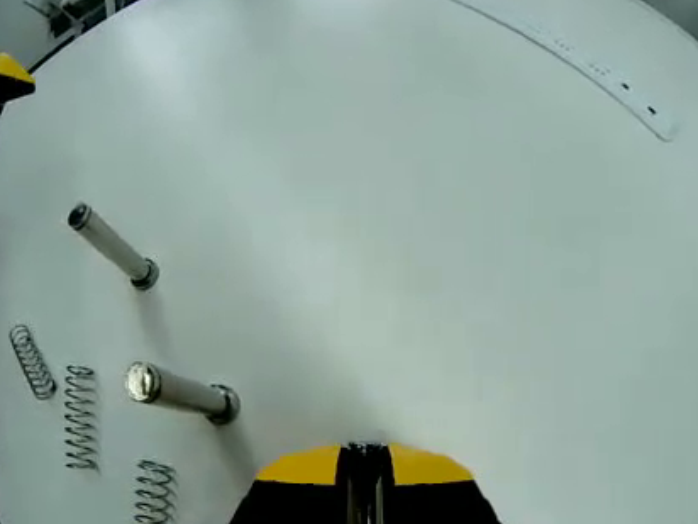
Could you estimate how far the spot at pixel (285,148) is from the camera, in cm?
About 19.9 centimetres.

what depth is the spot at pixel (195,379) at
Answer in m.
About 0.142 metres.

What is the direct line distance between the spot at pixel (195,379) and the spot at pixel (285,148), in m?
About 0.134 metres.

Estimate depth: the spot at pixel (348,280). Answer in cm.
About 15.8 centimetres.

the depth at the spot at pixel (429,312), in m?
About 0.149 metres.

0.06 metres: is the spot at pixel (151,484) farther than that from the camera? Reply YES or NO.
YES.

